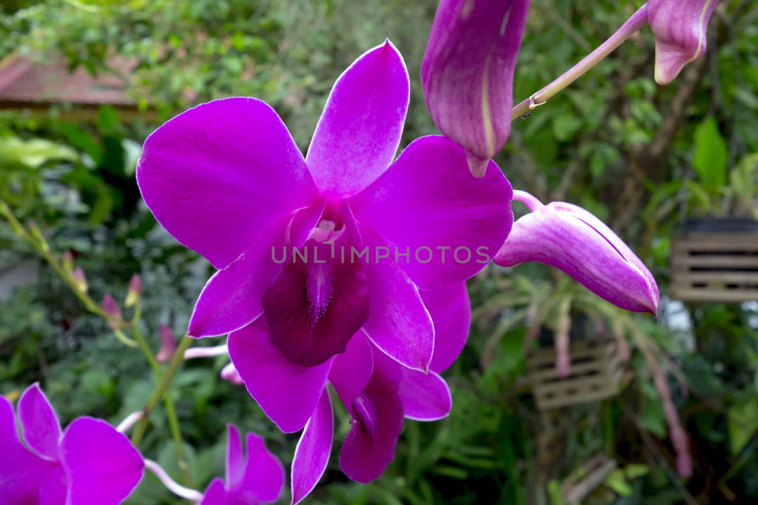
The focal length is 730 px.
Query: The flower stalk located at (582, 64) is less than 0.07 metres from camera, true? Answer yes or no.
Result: no
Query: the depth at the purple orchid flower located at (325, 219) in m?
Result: The camera is 0.142 metres from the purple orchid flower located at (325, 219).
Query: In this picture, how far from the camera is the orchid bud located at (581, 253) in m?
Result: 0.131 metres from the camera.
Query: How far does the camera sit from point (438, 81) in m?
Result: It's about 0.108 metres away.
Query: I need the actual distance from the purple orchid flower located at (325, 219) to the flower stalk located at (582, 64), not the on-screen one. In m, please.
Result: It's about 0.055 metres.
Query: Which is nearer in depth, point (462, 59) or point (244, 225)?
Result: Point (462, 59) is nearer.
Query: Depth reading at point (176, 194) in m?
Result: Close to 0.129 metres.
